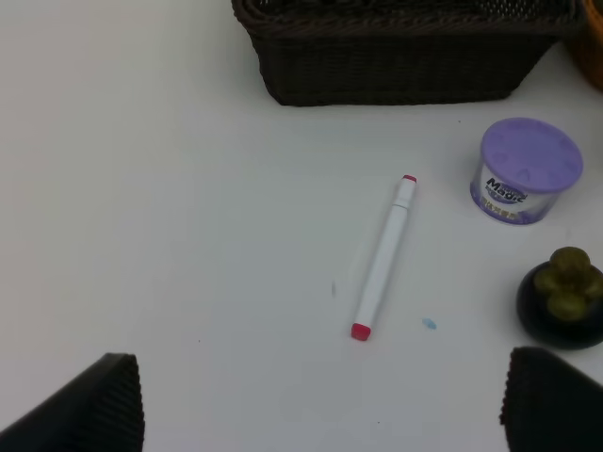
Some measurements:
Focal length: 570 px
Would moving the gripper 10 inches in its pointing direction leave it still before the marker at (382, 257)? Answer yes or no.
Yes.
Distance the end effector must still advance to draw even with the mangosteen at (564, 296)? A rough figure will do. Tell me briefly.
The mangosteen at (564, 296): 12 inches.
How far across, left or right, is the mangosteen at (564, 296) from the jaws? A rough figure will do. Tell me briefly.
Just about 8 inches to the right.
